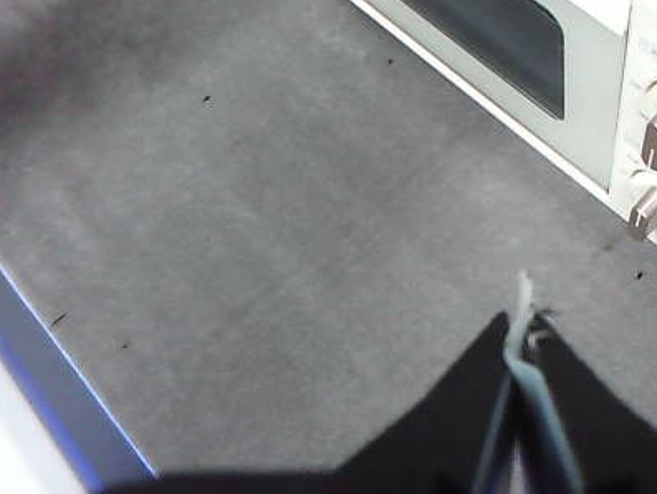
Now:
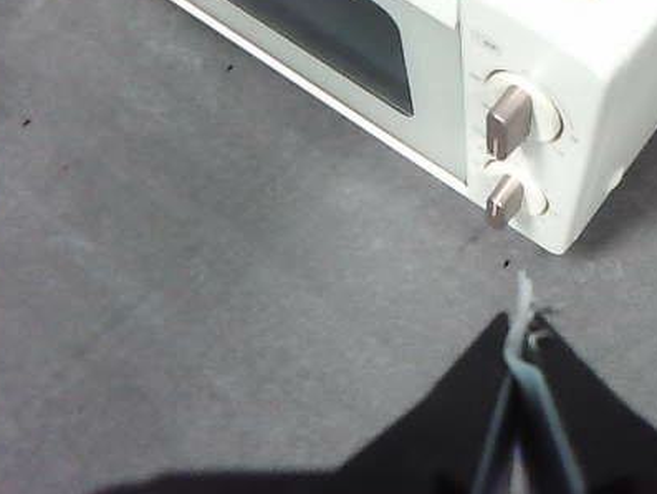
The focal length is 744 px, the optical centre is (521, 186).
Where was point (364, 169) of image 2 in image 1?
[506, 169]
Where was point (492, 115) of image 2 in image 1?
[653, 124]
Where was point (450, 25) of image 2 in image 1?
[618, 32]
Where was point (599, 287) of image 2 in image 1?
out of view
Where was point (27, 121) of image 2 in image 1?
[207, 97]
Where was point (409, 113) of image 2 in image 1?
[559, 117]
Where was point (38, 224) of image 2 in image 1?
[210, 193]
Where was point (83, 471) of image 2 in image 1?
[229, 425]
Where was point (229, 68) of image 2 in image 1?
[389, 62]
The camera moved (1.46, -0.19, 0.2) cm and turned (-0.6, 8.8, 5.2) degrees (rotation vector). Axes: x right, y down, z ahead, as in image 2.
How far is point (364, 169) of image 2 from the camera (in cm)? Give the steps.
In image 1: (506, 169)
Lens distortion: small
Without the rotation = (506, 169) rotated by (0.6, -8.8, -5.2) degrees = (389, 168)
Shift in x = 389 - 364 = 25 px
Pixels from centre = 389 - 521 = -132 px
Depth = (focal length * move right - pixels from centre * move ahead) / shift = (744 * 1.46 - (-132) * 0.2) / 25 = (1086.24 - (-26.4)) / 25 = 1112.64 / 25 = 44.5 cm
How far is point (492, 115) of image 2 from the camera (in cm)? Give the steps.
In image 1: (653, 124)
Lens distortion: small
Without the rotation = (653, 124) rotated by (0.6, -8.8, -5.2) degrees = (531, 111)
Shift in x = 531 - 492 = 39 px
Pixels from centre = 531 - 521 = 10 px
Depth = (focal length * move right - pixels from centre * move ahead) / shift = (744 * 1.46 - 10 * 0.2) / 39 = (1086.24 - 2) / 39 = 1084.24 / 39 = 27.8 cm
